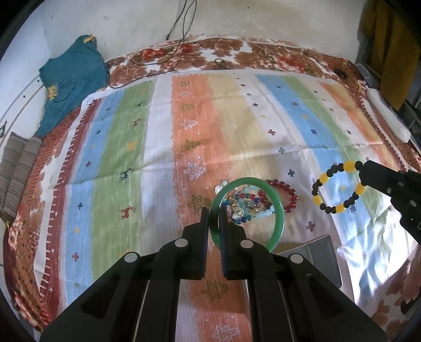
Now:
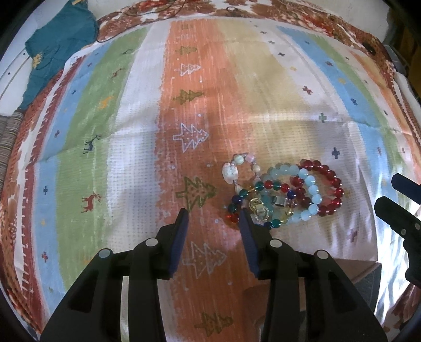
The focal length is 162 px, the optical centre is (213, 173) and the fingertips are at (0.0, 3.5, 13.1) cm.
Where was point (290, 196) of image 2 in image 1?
[256, 200]
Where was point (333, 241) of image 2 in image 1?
[294, 230]
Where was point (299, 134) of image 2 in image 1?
[263, 164]
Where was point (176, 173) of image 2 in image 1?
[187, 193]
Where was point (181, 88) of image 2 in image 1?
[186, 138]
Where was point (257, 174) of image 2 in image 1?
[236, 190]
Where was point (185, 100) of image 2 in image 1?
[190, 147]
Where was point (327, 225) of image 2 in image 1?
[287, 220]
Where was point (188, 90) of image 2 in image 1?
[191, 140]
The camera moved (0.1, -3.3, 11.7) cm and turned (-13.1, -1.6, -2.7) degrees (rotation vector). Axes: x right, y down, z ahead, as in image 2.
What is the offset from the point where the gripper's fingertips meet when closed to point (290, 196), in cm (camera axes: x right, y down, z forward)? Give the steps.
In image 1: (256, 200)
Lens distortion: too large to triangulate
Estimated depth: about 15.3 cm
Right of the camera: about 8.0 cm
Down from the camera: about 2.3 cm
From the fingertips = (right, down, depth) - fingertips = (8.0, 2.3, 15.3) - (0.0, 3.5, 13.1) = (8.0, -1.2, 2.2) cm
Would closing now pinch that exact spot? no
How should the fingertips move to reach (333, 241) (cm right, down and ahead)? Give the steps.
In image 1: (294, 230)
Lens distortion: too large to triangulate
Estimated depth: about 14.4 cm
Right of the camera: about 14.6 cm
Down from the camera: about 8.2 cm
From the fingertips = (right, down, depth) - fingertips = (14.6, 8.2, 14.4) - (0.0, 3.5, 13.1) = (14.6, 4.7, 1.3) cm
Would closing now pinch that exact spot? no
